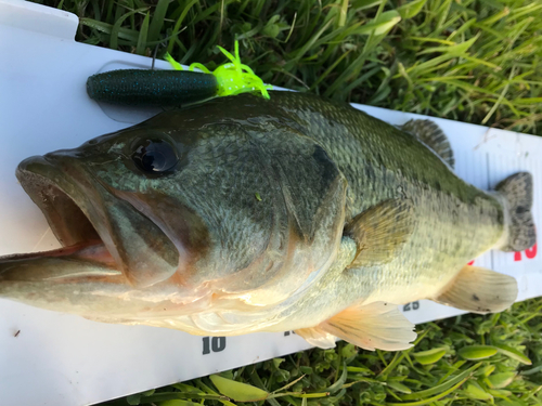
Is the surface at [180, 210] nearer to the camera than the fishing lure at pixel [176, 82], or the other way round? The nearer one is the surface at [180, 210].
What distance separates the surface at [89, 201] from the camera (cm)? I'd say 16.9 centimetres.
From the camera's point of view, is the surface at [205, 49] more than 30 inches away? No
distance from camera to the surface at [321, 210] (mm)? About 208 millimetres from the camera.
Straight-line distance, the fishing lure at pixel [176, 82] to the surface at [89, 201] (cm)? Approximately 8.8 centimetres.
